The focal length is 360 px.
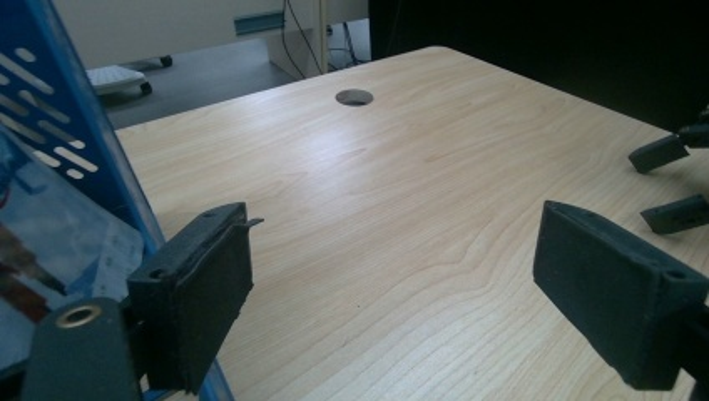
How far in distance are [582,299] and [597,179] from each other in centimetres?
33.1

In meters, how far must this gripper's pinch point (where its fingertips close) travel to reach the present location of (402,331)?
0.137

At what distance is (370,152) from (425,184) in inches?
2.79

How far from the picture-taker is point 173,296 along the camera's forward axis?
0.061m

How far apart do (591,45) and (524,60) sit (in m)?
0.284

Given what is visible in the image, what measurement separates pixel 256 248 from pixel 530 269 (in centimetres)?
20.4

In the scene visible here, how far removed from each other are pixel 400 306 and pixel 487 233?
10.2 centimetres

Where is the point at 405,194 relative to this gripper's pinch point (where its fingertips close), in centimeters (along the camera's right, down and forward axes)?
(3.5, -1.1, 21.1)

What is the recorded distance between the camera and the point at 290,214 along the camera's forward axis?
0.302 meters

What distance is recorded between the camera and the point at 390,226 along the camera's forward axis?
0.295 metres

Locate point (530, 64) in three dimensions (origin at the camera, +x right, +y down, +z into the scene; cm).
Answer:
(62.0, -47.6, 126.3)

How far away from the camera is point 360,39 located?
1906mm

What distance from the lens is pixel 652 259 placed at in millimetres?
65

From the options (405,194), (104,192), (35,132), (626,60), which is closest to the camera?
(35,132)

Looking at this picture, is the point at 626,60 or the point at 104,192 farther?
the point at 626,60

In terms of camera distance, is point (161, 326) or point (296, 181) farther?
point (296, 181)

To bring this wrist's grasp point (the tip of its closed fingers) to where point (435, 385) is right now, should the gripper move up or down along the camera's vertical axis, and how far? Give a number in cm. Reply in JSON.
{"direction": "down", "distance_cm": 9.7}

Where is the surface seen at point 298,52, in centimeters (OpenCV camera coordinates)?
(-25.9, -68.3, 167.4)

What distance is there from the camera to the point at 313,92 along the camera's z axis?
474 mm

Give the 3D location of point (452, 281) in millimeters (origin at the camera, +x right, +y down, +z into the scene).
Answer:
(69, 58, 254)

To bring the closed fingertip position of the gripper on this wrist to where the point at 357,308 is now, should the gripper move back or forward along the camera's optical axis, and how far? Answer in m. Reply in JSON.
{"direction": "forward", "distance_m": 0.124}

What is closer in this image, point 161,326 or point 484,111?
point 161,326

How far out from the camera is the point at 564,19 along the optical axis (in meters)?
1.092

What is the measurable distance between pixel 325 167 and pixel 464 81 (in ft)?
0.940

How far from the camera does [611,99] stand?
3.275ft

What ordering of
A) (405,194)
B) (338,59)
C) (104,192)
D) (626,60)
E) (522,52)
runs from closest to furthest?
(104,192) → (405,194) → (626,60) → (522,52) → (338,59)

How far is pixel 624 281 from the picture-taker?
0.067 meters
